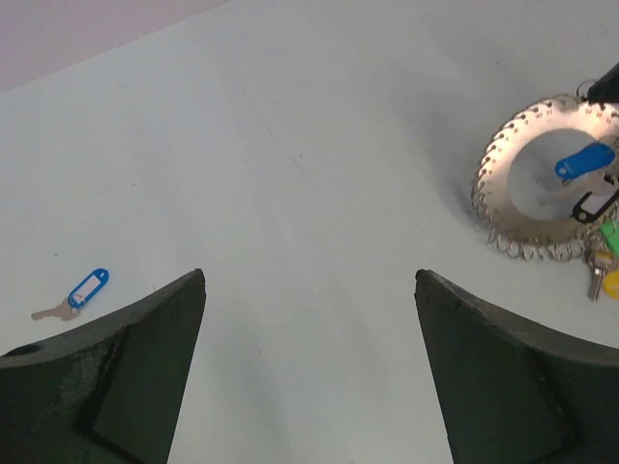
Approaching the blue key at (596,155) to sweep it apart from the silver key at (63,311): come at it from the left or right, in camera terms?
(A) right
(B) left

B

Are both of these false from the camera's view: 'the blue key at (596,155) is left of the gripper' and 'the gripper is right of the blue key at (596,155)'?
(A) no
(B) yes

B

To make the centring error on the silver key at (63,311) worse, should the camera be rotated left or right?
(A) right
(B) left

A

